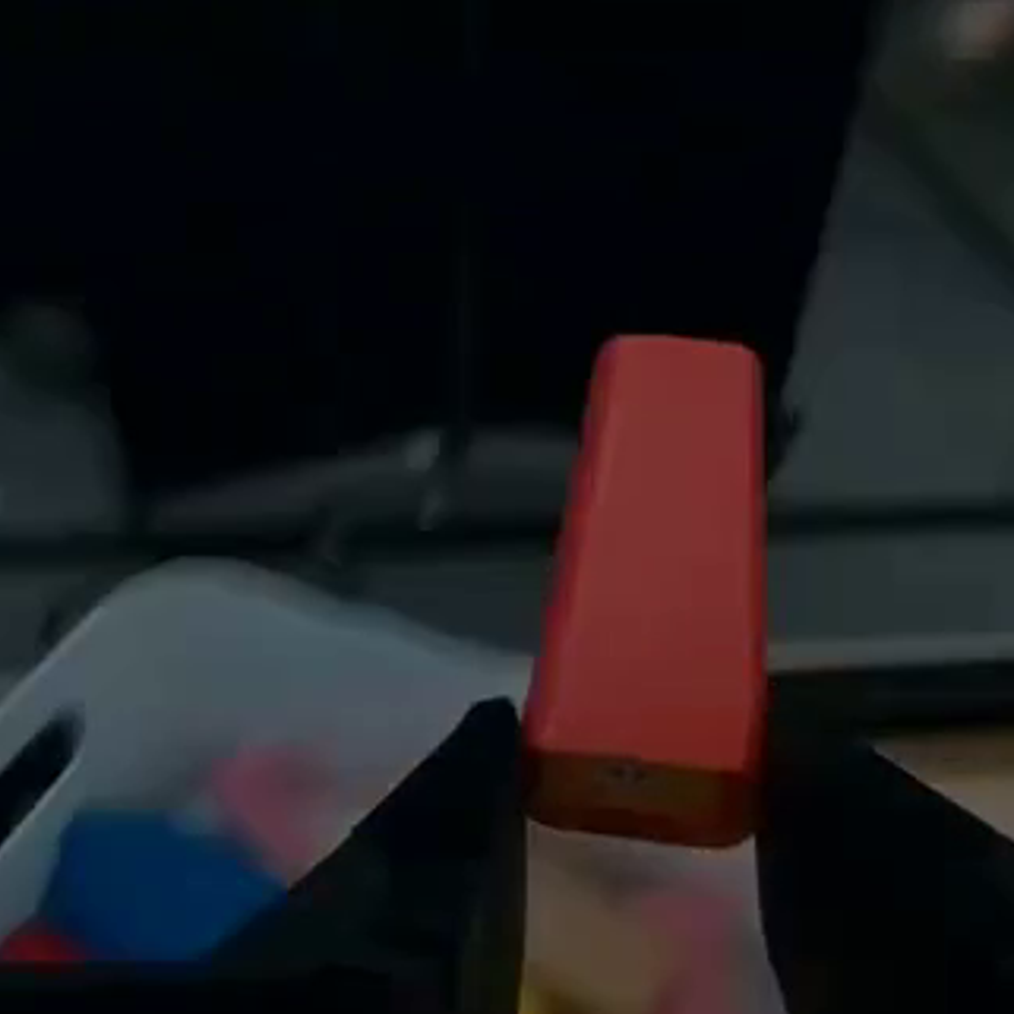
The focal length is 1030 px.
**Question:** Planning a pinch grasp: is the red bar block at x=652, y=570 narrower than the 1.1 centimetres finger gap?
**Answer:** no

